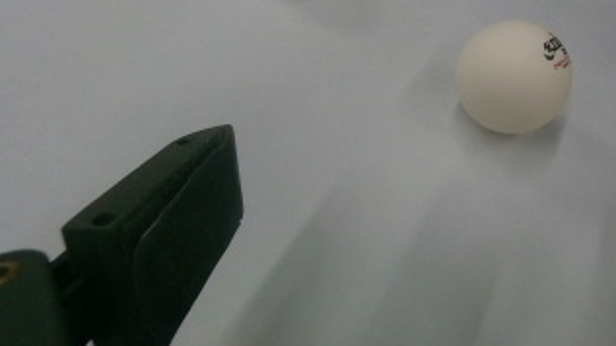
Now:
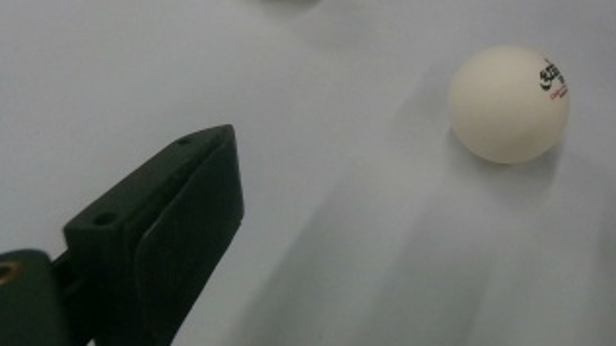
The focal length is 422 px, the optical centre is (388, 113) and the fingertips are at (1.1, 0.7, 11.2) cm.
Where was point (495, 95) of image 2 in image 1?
[501, 65]
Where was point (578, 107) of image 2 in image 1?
[581, 85]
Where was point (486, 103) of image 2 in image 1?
[493, 74]
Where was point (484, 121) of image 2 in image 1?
[491, 91]
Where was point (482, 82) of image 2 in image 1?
[489, 55]
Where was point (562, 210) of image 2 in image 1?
[566, 180]
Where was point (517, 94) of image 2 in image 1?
[523, 65]
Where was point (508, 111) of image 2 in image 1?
[513, 81]
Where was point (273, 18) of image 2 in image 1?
[286, 2]
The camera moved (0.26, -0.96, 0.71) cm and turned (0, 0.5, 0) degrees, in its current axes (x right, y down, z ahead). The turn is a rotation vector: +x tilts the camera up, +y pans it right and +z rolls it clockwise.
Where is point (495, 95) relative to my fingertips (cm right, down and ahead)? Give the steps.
Match in image 1: (501, 65)
Lens distortion: small
Corrected for the turn = (501, 65) rotated by (0, -0.5, 0) degrees = (497, 65)
Shift in y = 65 - 95 = -30 px
Pixels from centre = 65 - 113 = -48 px
Depth = (focal length * move down - pixels from centre * move ahead) / shift = (422 * (-0.96) - (-48) * 0.71) / (-30) = (-405.12 - (-34.08)) / (-30) = -371.04 / (-30) = 12.4 cm
Right of the camera = (x - centre x) * depth / focal length = (495 - 388) * 12.4 / 422 = 3.1 cm
Down from the camera = (y - centre y) * depth / focal length = (95 - 113) * 12.4 / 422 = -0.5 cm
From the fingertips = (right, down, depth) - fingertips = (3.1, -0.5, 12.4) - (1.1, 0.7, 11.2) = (2.0, -1.2, 1.2) cm
Would closing now pinch that exact spot? maybe
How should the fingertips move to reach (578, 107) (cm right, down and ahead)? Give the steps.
Match in image 1: (581, 85)
Lens distortion: small
Corrected for the turn = (581, 85) rotated by (0, -0.5, 0) degrees = (577, 85)
Shift in y = 85 - 107 = -22 px
Pixels from centre = 85 - 113 = -28 px
Depth = (focal length * move down - pixels from centre * move ahead) / shift = (422 * (-0.96) - (-28) * 0.71) / (-22) = (-405.12 - (-19.88)) / (-22) = -385.24 / (-22) = 17.5 cm
Right of the camera = (x - centre x) * depth / focal length = (578 - 388) * 17.5 / 422 = 7.9 cm
Down from the camera = (y - centre y) * depth / focal length = (107 - 113) * 17.5 / 422 = -0.2 cm
From the fingertips = (right, down, depth) - fingertips = (7.9, -0.2, 17.5) - (1.1, 0.7, 11.2) = (6.8, -0.9, 6.3) cm
Would closing now pinch that exact spot? no
